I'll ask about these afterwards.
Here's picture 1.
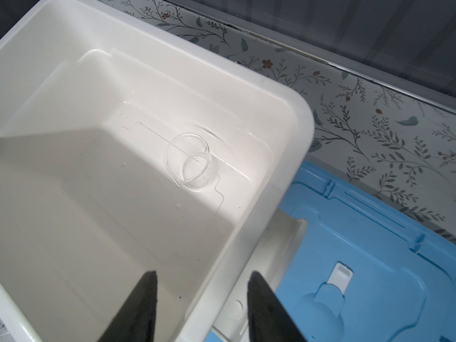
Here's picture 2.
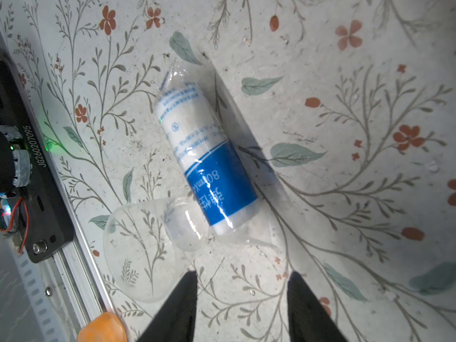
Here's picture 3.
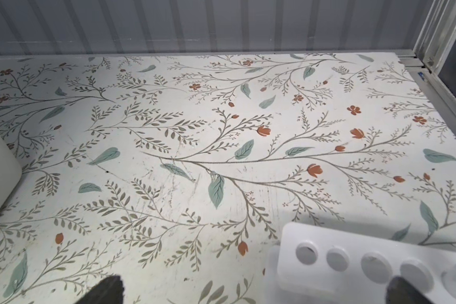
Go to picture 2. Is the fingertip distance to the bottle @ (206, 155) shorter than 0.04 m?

nope

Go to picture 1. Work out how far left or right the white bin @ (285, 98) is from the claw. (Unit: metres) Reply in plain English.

To line the gripper up with the white bin @ (285, 98), it needs to move 0.063 m right.

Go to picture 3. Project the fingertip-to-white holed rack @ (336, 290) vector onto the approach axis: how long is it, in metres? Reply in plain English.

The approach-axis offset between the TCP and the white holed rack @ (336, 290) is 0.035 m.

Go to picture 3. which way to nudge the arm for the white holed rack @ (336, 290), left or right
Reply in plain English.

Relative to the gripper, the white holed rack @ (336, 290) is on the right.

